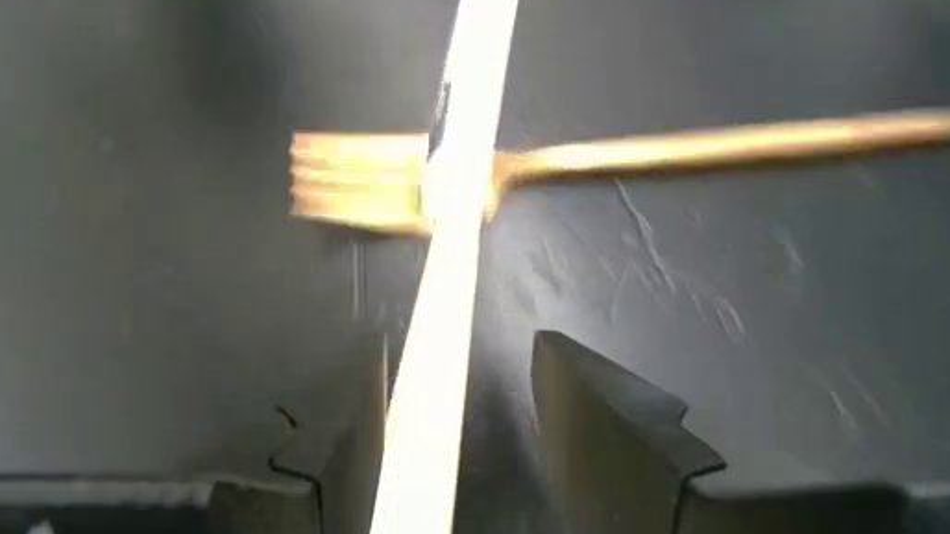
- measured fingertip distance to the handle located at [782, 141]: 3.9 inches
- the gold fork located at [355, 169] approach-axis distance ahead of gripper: 2.0 inches
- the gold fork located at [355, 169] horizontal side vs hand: left
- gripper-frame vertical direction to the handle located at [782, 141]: up
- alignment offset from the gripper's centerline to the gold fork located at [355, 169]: 0.9 inches left; 0.9 inches up
